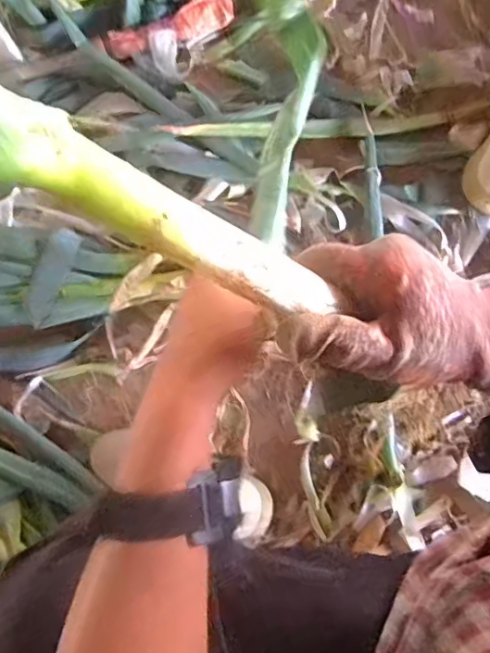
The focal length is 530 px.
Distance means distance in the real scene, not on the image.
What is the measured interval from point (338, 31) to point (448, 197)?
0.33 meters

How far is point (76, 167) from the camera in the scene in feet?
0.68

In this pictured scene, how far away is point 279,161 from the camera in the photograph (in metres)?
0.39

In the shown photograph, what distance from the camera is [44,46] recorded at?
0.84 m

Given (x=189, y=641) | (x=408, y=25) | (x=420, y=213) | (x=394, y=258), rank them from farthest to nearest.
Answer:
(x=408, y=25)
(x=420, y=213)
(x=189, y=641)
(x=394, y=258)

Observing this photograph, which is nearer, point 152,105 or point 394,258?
point 394,258

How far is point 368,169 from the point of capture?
74.3cm

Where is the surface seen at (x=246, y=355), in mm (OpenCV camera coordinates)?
(2, 16, 304)

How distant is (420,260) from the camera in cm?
25.1

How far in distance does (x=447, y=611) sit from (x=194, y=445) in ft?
0.55

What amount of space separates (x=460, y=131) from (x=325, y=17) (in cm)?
28.8

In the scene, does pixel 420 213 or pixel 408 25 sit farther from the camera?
pixel 408 25

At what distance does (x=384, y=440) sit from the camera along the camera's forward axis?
27.58 inches

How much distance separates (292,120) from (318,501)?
19.69 inches

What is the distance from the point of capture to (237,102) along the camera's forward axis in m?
0.85

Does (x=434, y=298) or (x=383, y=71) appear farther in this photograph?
(x=383, y=71)

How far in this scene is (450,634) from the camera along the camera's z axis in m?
0.28

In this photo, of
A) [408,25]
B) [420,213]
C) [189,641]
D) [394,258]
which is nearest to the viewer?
[394,258]

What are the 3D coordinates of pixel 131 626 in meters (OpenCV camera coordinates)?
(-0.051, 0.138, 0.259)

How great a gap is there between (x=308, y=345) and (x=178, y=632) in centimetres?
15.6

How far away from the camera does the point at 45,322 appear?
2.492 feet

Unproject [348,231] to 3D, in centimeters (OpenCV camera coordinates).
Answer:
(15.3, -14.1, 76.6)

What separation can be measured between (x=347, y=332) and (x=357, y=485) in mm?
520
